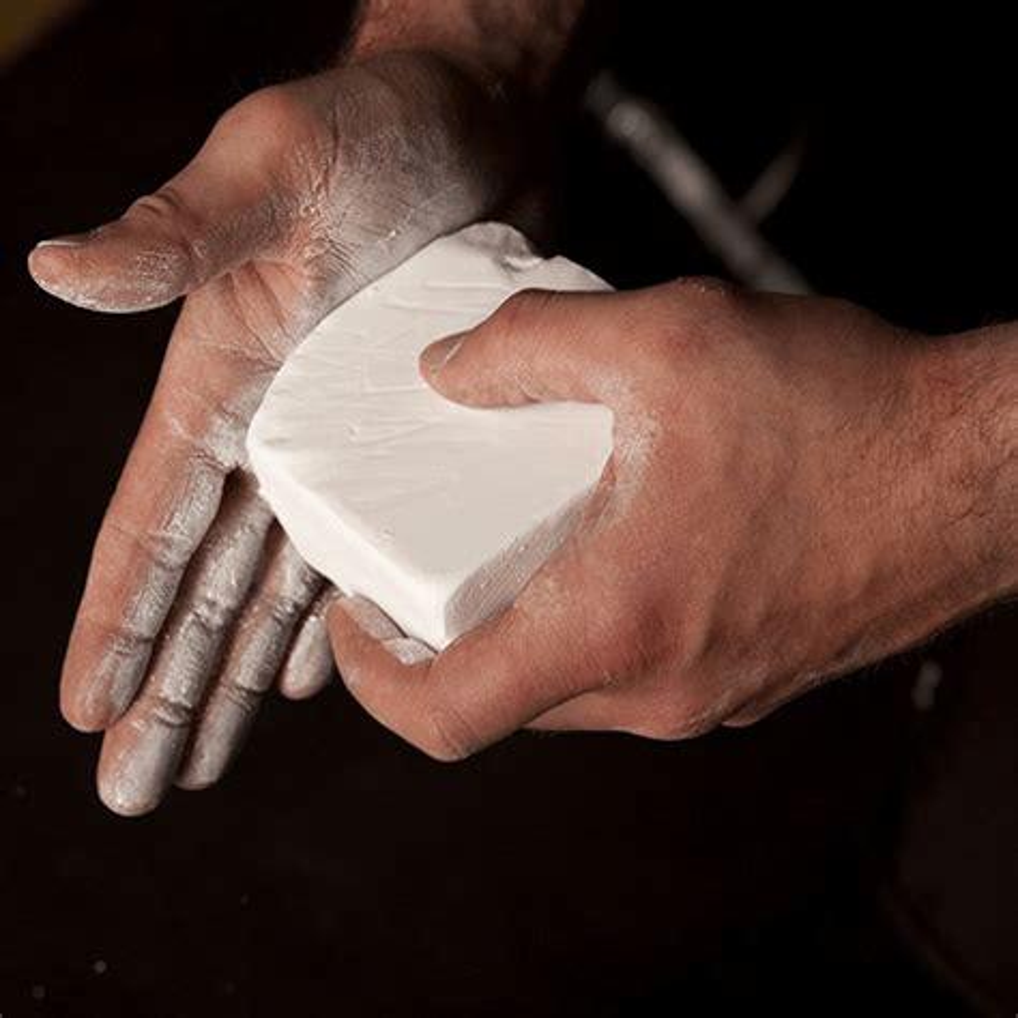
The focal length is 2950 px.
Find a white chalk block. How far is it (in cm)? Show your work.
Position in the image: (419, 447)
Edge pixels: (406, 632), (445, 237)
Span in pixels = sqrt((445 - 406)^2 + (632 - 237)^2) = 397 px
Actual span: about 8.0 cm
Depth = focal length * actual span / span in pixels = 2950 * 8.0 / 397 = 59.4 cm
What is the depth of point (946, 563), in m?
0.589
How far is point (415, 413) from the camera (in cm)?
60.2
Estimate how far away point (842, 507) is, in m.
0.578
